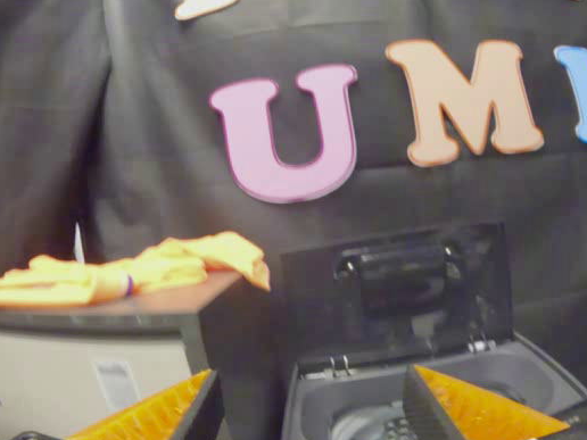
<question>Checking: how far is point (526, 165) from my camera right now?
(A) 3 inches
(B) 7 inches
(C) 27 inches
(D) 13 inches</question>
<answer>C</answer>
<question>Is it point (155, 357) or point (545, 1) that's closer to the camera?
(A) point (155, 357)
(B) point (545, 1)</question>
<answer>A</answer>
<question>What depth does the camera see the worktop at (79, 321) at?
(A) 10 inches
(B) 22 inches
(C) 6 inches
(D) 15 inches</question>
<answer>A</answer>
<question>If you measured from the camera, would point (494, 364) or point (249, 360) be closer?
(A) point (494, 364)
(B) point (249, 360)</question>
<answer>B</answer>
